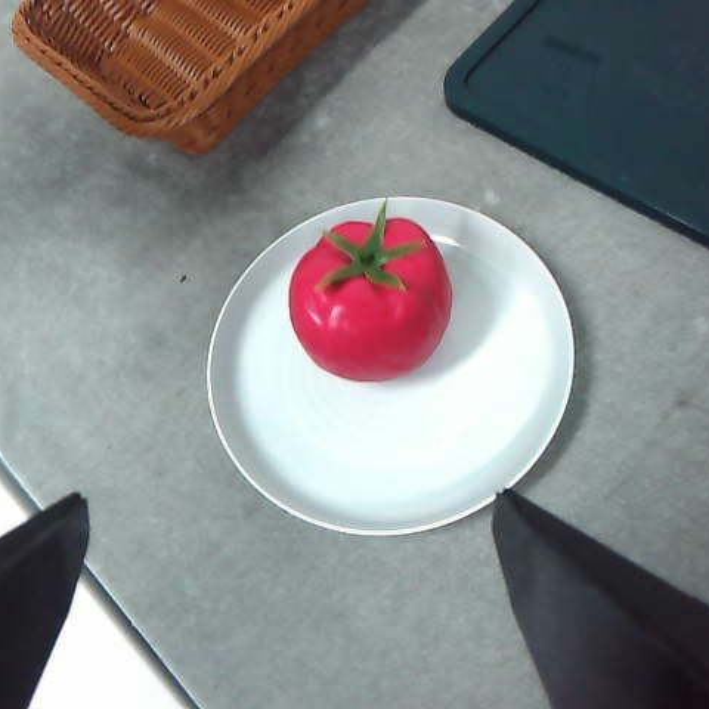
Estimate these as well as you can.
**What's the fingertip-to-target distance if the target is the plate at (405, 454)?**
About 21.6 cm straight-line.

**If you want to line up with the tomato at (370, 288), is it a left or a right move?**
Going by the photo, right.

**lateral delta fingertips to the dark tray at (625, 92)**
For the dark tray at (625, 92): 18.7 cm right.

**What is the projected distance from the fingertips to the tomato at (370, 288) along the approach direction?**
Close to 18.1 cm.

